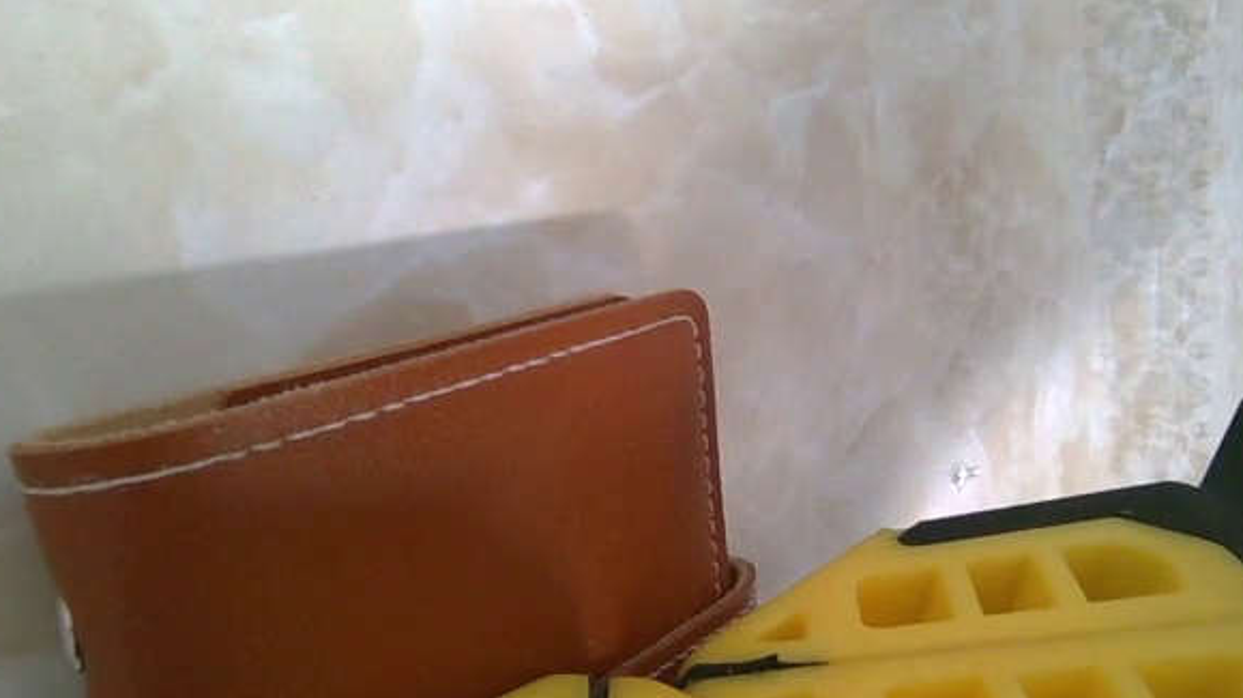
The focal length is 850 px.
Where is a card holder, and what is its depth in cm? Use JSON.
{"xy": [391, 537], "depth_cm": 7.8}
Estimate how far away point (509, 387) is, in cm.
8.7
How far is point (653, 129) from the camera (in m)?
0.122
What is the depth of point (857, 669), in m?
0.092
